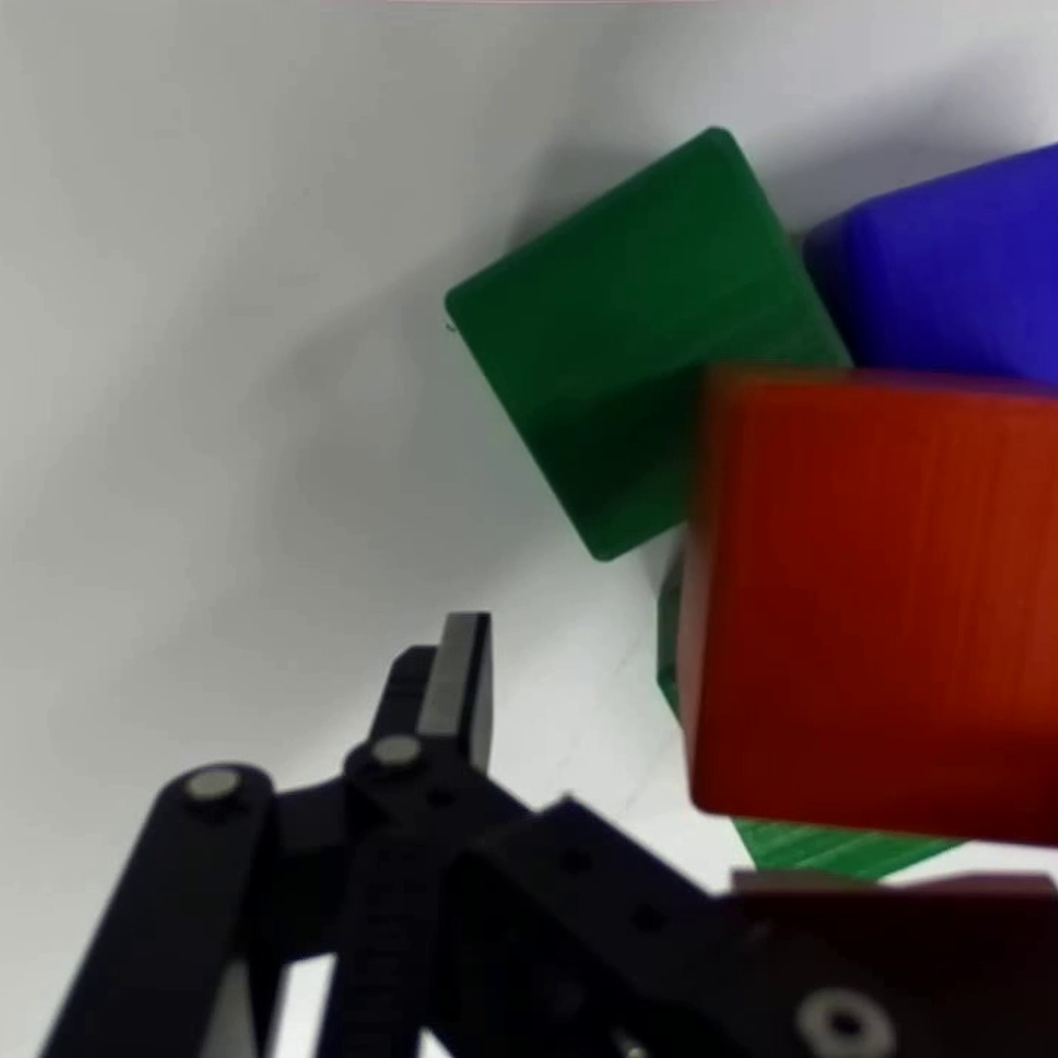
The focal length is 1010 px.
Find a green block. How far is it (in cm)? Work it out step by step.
Location: (660, 288)
Edge pixels: (517, 431), (799, 262)
Size in the image = sqrt((799 - 517)**2 + (431 - 262)**2) = 329 px
Physical size ~ 4.9 cm
Distance = focal length * physical size / size in the image = 1010 * 4.9 / 329 = 15.0 cm
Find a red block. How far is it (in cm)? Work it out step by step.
Location: (948, 523)
Edge pixels: (918, 833), (966, 380)
Size in the image = sqrt((966 - 918)**2 + (833 - 380)**2) = 456 px
Physical size ~ 5.0 cm
Distance = focal length * physical size / size in the image = 1010 * 5.0 / 456 = 11.1 cm
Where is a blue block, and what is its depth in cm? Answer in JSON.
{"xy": [1013, 269], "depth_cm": 14.6}
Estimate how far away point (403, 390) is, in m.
0.208
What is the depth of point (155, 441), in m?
0.215
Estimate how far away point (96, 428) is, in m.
0.216
